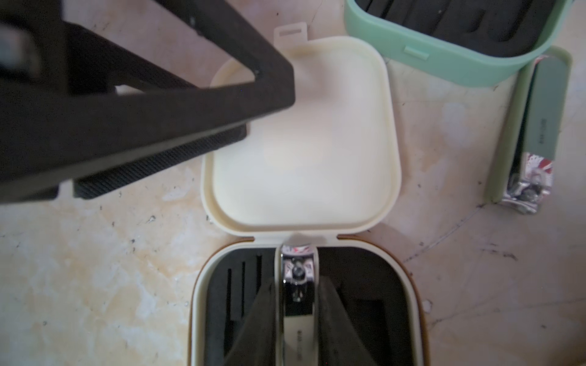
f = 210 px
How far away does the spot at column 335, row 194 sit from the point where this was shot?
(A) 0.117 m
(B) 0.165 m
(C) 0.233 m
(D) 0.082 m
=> (A) 0.117 m
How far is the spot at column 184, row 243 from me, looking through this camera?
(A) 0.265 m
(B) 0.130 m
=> (B) 0.130 m
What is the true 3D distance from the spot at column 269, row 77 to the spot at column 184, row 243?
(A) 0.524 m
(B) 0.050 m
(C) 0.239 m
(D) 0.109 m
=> (D) 0.109 m
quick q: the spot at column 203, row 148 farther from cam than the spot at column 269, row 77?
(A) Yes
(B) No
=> (A) Yes
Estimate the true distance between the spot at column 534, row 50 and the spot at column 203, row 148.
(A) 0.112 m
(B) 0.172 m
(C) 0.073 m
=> (B) 0.172 m
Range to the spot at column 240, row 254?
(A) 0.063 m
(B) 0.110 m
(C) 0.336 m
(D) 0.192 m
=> (B) 0.110 m
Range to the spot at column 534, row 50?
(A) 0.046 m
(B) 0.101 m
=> (B) 0.101 m
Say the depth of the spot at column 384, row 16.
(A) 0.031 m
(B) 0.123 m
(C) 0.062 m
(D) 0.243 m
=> (B) 0.123 m
